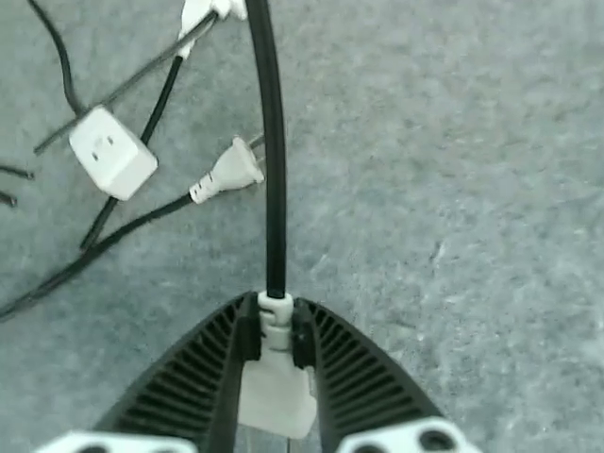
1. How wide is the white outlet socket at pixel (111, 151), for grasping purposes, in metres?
~0.032 metres.
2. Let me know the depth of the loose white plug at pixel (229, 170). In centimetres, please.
~21.7 centimetres.
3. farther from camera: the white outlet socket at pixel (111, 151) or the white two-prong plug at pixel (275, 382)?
The white outlet socket.
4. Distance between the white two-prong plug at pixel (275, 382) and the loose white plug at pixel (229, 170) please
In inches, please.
~4.8 inches.
